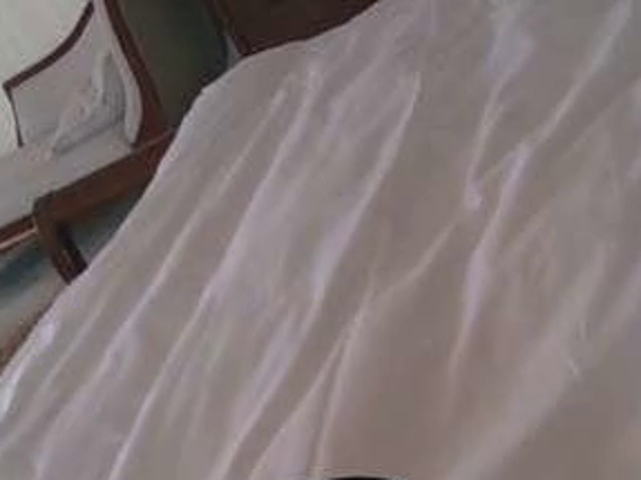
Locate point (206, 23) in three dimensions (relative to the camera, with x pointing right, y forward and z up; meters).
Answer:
(-0.384, 3.190, 0.735)

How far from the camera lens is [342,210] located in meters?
0.83

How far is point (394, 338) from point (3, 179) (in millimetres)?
2968

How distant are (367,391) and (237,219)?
1.416ft

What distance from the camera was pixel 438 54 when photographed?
3.552ft

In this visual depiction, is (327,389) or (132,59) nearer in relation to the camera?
(327,389)

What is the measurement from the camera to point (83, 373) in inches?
33.25

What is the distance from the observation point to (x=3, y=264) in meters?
3.85

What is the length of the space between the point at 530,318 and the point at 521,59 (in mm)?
467

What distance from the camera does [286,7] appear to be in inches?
115.59

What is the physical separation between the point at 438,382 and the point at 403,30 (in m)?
0.79

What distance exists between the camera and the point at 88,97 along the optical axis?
10.089ft

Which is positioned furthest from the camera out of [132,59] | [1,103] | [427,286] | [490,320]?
[1,103]

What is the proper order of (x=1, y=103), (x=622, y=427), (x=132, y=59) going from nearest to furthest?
(x=622, y=427)
(x=132, y=59)
(x=1, y=103)

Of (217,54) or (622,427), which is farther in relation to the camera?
(217,54)

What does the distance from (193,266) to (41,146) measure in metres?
2.63

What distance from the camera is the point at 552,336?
0.52m

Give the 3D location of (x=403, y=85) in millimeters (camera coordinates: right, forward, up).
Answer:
(99, 1051, 177)

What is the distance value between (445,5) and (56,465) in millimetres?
828

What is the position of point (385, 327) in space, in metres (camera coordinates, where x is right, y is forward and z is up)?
(0.047, 0.630, -0.064)

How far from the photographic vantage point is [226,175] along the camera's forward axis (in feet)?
3.73

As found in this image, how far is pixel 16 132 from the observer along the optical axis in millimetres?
3763

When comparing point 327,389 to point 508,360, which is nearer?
point 508,360
